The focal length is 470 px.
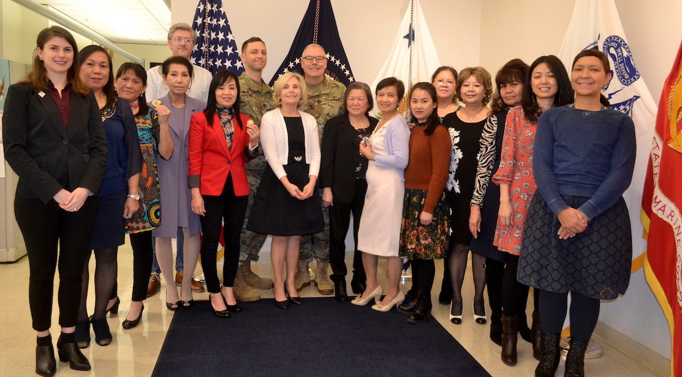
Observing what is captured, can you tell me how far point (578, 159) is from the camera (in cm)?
219

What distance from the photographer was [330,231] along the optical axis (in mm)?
3486

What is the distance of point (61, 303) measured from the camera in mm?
2348

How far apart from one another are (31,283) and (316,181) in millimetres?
1741

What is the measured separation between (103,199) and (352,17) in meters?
3.17

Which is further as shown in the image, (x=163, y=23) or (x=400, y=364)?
(x=163, y=23)

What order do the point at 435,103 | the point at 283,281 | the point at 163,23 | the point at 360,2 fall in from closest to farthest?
1. the point at 435,103
2. the point at 283,281
3. the point at 360,2
4. the point at 163,23

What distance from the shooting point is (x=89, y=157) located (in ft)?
7.49

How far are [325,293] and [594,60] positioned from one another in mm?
2417

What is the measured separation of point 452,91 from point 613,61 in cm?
99

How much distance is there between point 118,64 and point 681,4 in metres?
13.8

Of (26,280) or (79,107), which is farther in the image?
(26,280)

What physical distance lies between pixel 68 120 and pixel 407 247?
2.04 metres

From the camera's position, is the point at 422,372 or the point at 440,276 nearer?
the point at 422,372

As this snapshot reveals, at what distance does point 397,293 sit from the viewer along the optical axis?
3326mm

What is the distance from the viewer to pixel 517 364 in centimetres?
255

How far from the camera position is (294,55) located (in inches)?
175

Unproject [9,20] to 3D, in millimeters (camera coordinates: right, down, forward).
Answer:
(-4497, -2276, 6309)

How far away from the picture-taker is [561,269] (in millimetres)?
2205

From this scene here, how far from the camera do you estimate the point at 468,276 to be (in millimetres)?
4227

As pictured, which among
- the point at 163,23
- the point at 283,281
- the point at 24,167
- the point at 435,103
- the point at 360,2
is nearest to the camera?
the point at 24,167

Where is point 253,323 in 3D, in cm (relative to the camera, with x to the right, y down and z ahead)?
(-56, 87, 300)

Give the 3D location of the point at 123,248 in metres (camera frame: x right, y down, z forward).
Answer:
(-2.48, 0.68, 5.31)
